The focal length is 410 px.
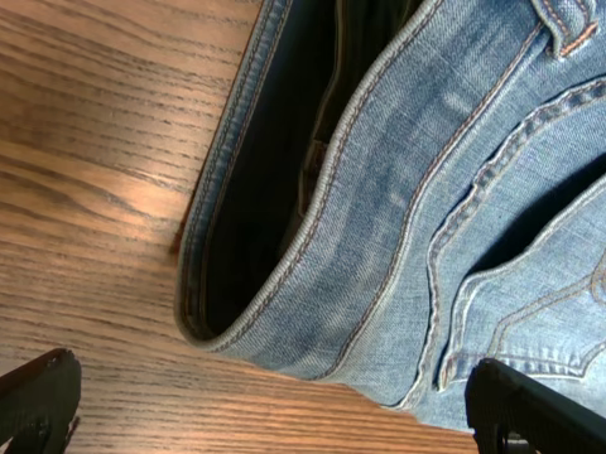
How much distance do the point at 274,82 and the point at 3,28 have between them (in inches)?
3.58

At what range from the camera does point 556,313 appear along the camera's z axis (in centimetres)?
21.0

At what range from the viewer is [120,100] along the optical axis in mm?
140

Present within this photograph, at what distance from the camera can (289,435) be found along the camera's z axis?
191 millimetres

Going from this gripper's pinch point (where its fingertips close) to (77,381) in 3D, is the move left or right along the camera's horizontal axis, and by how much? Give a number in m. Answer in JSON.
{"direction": "left", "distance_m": 0.046}

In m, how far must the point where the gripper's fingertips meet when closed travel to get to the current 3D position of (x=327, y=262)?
0.03

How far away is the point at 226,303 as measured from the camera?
161 millimetres

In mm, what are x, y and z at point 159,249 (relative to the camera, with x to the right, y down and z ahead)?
(-55, 8, 153)

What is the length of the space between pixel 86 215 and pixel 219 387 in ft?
0.29

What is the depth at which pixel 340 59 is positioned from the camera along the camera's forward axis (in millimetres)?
160

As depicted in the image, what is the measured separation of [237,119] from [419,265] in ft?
0.28

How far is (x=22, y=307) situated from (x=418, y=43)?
151mm

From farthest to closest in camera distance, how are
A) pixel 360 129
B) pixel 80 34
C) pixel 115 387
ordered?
pixel 115 387 > pixel 80 34 > pixel 360 129

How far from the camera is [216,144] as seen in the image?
6.11 inches

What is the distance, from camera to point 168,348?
0.525ft

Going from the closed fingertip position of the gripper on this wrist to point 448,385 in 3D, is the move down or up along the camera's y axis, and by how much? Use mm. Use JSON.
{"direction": "down", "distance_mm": 35}

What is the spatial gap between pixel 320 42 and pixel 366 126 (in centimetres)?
6.8

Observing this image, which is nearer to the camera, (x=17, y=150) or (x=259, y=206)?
(x=17, y=150)

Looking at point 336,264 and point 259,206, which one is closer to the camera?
point 336,264

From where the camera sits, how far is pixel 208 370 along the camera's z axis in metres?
0.17

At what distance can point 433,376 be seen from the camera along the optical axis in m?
0.17

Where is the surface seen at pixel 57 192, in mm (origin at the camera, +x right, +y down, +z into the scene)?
(-85, -12, 135)

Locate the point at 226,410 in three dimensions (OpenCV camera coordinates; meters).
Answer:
(-0.033, 0.079, 0.175)

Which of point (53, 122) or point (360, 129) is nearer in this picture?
point (360, 129)

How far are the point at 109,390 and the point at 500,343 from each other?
0.18m

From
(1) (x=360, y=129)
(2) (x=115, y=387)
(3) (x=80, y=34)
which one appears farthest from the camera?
(2) (x=115, y=387)

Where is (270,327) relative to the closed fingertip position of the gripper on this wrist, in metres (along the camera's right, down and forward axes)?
(-0.002, -0.006, 0.021)
